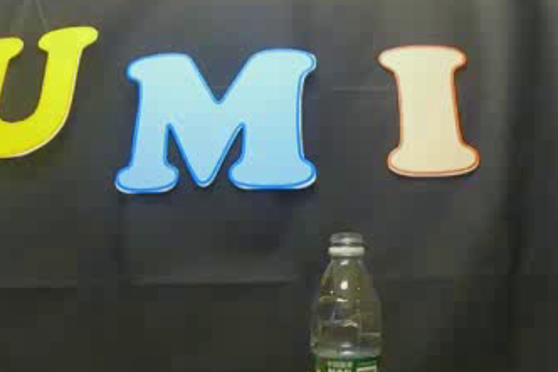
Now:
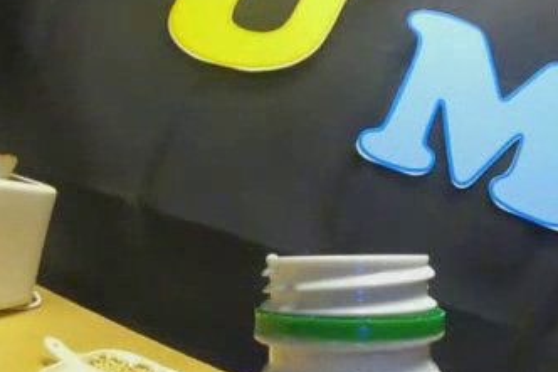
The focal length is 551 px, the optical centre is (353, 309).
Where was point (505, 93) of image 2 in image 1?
[219, 95]
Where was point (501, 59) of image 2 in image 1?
[210, 69]
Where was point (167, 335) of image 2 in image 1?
out of view
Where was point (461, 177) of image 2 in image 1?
[202, 177]
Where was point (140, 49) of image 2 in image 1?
out of view
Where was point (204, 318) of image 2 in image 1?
[53, 358]
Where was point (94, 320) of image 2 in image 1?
out of view
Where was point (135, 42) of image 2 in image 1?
out of view
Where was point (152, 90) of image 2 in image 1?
out of view
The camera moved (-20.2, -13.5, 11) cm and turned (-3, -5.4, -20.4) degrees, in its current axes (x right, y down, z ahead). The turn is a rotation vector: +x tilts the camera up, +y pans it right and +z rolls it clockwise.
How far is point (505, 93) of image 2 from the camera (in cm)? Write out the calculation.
In image 1: (219, 95)
Lens distortion: too large to triangulate
Depth by eye ≈ 71.4 cm
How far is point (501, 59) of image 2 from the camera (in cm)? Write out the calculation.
In image 1: (210, 69)
Lens distortion: too large to triangulate
Depth by eye ≈ 70.9 cm
